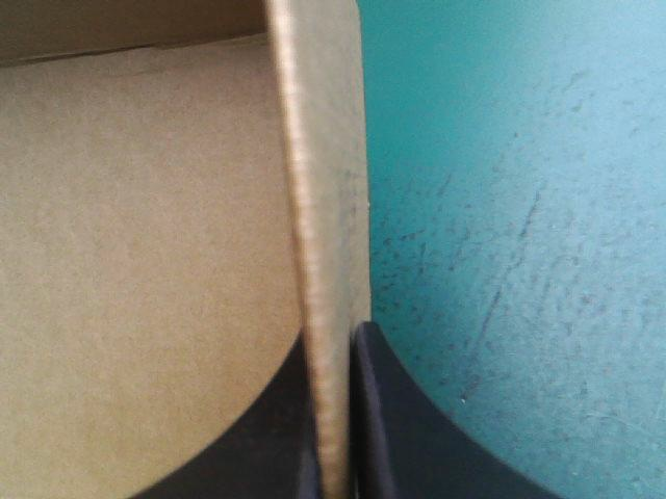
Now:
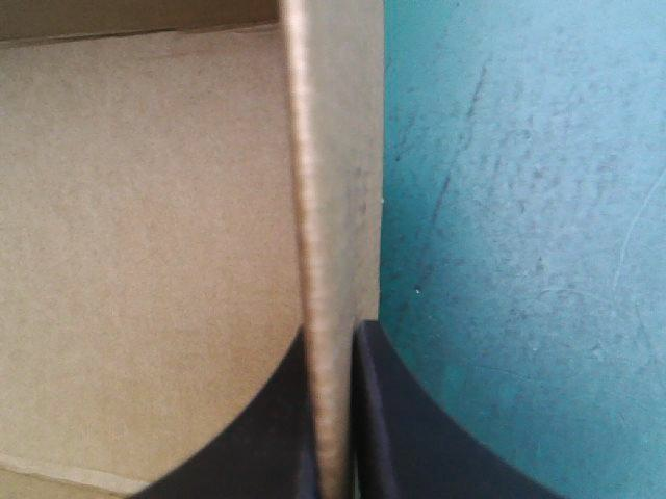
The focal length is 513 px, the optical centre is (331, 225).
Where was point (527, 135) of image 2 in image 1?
[576, 261]
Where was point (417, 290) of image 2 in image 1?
[463, 399]
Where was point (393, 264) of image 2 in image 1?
[441, 369]
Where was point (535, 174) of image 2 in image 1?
[583, 299]
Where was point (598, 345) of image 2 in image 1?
[638, 477]
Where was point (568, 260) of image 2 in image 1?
[612, 388]
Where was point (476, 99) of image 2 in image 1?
[528, 222]
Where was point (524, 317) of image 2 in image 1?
[567, 439]
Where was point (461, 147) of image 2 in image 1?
[512, 264]
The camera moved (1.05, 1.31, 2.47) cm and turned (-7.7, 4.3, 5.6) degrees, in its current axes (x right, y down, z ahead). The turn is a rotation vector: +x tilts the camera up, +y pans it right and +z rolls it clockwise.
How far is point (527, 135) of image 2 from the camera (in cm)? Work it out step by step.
In image 1: (576, 261)
Lens distortion: small
With the camera's turn undone = (576, 261) rotated by (7.7, -4.3, -5.6) degrees = (530, 170)
Shift in y = 170 - 135 = 35 px
Pixels from centre = 170 - 225 = -55 px
Depth = (focal length × move down - pixels from centre × move ahead) / shift = (513 × 1.31 - (-55) × 2.47) / 35 = (672.03 - (-135.85)) / 35 = 807.88 / 35 = 23.1 cm
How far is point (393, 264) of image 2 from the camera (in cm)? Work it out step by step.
In image 1: (441, 369)
Lens distortion: small
With the camera's turn undone = (441, 369) rotated by (7.7, -4.3, -5.6) degrees = (409, 287)
Shift in y = 287 - 264 = 23 px
Pixels from centre = 287 - 225 = 62 px
Depth = (focal length × move down - pixels from centre × move ahead) / shift = (513 × 1.31 - 62 × 2.47) / 23 = (672.03 - 153.14) / 23 = 518.89 / 23 = 22.6 cm
